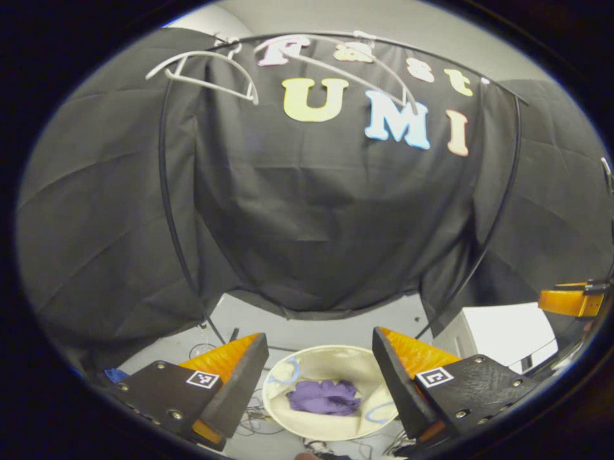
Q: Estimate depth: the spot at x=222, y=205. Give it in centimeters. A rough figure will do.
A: It's 94 centimeters away.
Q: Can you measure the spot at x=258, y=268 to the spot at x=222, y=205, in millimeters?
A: approx 413 millimeters
